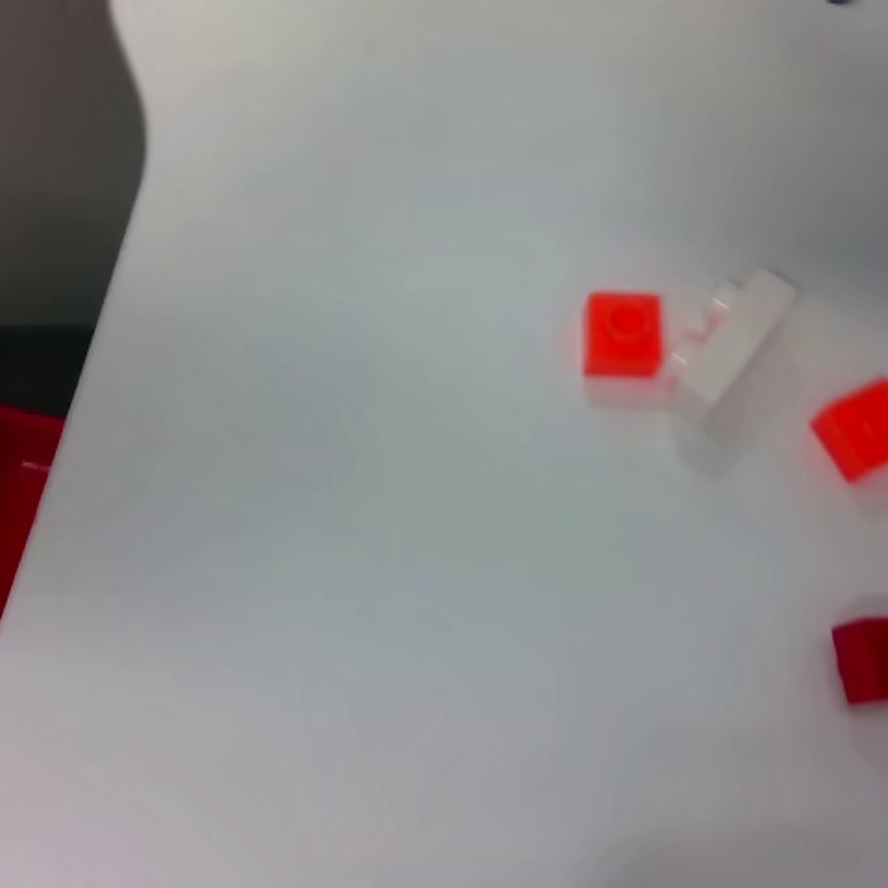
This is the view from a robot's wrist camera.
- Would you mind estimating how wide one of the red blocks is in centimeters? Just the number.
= 1.6
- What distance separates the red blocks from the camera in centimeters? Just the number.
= 23.4
